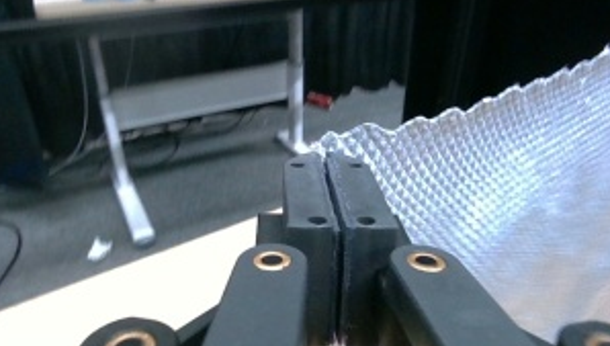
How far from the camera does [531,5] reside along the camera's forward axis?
127.9cm

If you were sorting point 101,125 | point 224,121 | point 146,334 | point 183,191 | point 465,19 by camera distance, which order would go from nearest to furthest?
point 146,334
point 465,19
point 183,191
point 101,125
point 224,121

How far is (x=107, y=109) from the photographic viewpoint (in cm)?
142.7

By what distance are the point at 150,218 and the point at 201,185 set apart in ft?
0.817

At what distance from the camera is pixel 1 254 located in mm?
1315

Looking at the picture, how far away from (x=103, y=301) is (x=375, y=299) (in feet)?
1.228

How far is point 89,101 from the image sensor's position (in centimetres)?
168.6

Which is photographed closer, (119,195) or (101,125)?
(119,195)

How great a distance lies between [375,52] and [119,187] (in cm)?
158.4

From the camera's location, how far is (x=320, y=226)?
0.081 m

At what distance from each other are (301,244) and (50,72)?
72.80 inches

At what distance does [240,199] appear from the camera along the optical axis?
1.576 metres

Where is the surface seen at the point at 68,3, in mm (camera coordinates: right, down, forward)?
(-553, -398, 991)

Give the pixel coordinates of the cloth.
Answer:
(531, 207)

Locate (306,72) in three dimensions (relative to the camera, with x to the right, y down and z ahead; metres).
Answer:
(0.002, -0.519, 2.290)

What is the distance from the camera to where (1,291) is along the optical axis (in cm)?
118.9

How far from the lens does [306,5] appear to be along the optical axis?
107.3 cm

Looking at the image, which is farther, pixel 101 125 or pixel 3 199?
pixel 101 125
